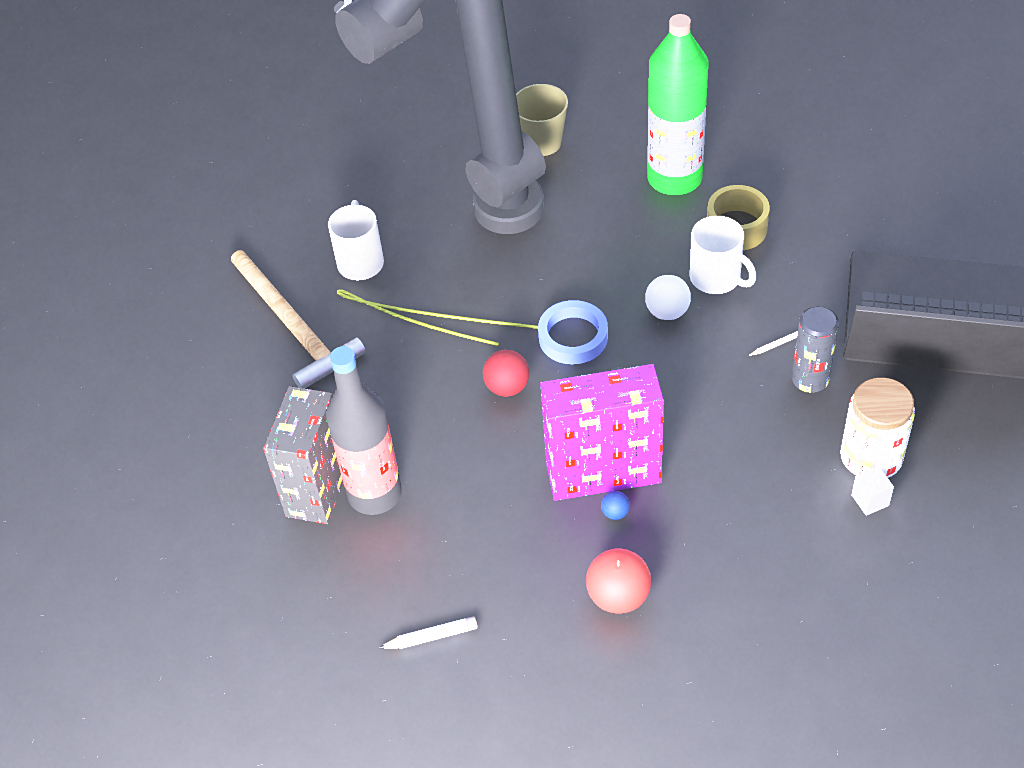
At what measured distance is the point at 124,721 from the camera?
192.8 centimetres

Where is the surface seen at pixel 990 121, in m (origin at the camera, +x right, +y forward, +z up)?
(0.776, 2.487, 0.426)

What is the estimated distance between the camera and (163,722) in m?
1.924

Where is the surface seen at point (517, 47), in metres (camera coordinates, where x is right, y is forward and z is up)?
(0.010, 2.668, 0.586)

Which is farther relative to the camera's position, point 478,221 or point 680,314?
point 478,221

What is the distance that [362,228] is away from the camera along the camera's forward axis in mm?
2367

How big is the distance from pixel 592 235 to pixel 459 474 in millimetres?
484

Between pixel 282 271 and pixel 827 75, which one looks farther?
pixel 827 75

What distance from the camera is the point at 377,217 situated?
7.998ft

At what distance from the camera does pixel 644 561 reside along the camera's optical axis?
202.4cm

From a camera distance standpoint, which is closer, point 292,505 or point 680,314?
point 292,505

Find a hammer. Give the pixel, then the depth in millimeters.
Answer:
[293,324], 2280 millimeters

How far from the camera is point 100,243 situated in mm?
2440

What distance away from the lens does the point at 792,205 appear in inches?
94.47

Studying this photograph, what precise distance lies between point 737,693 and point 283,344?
2.808 feet

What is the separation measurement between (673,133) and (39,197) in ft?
3.409

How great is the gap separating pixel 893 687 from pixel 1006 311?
63.6cm

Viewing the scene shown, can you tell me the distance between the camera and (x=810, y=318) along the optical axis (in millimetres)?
2086
